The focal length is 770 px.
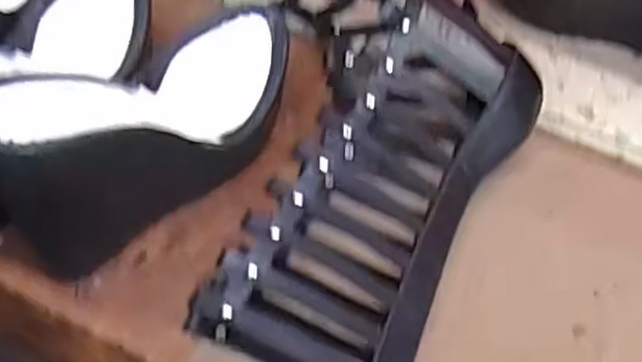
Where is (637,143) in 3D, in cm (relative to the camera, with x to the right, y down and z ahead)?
(23.1, -2.7, 56.4)

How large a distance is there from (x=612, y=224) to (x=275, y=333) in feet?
0.807

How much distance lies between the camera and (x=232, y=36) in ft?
1.689

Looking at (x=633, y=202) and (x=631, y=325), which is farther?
(x=633, y=202)

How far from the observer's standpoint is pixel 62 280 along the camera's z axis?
0.445 m

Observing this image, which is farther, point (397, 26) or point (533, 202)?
point (533, 202)

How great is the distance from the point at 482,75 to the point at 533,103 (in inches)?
1.94

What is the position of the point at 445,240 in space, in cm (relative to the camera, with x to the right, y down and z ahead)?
(7.5, 3.6, 46.4)

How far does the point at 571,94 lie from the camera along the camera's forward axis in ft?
1.918

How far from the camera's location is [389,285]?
442 millimetres

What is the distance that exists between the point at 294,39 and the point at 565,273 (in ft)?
0.843

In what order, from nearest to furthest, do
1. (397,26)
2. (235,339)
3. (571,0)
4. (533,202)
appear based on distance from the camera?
(235,339) → (397,26) → (533,202) → (571,0)

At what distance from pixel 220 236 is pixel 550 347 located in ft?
0.691

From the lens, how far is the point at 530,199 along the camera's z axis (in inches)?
21.03

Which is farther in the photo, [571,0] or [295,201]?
[571,0]

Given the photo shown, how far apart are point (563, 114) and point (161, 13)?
0.320 meters

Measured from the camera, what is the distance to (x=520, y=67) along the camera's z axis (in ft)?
1.695

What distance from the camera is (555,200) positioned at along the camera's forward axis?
0.534 m

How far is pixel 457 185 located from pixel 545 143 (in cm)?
11.8

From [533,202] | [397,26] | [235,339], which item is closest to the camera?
[235,339]

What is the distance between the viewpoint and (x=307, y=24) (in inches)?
23.19

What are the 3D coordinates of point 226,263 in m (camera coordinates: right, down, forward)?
(-0.053, 0.046, 0.424)

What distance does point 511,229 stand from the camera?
0.516 metres
